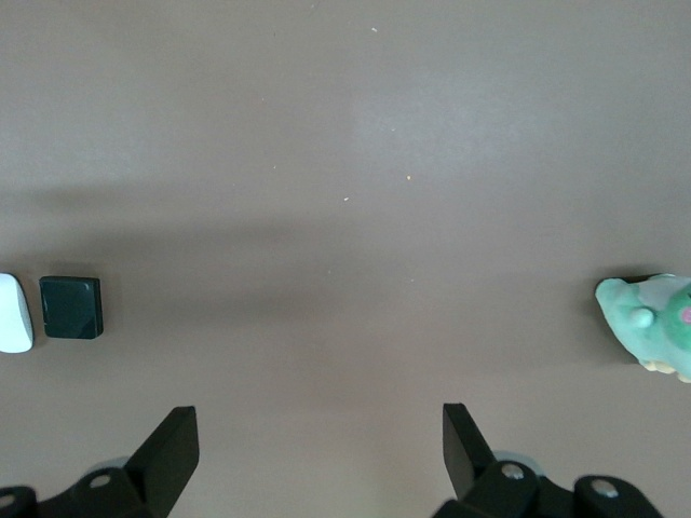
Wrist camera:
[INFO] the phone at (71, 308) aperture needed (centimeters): 7.8
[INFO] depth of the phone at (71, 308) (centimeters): 55.5
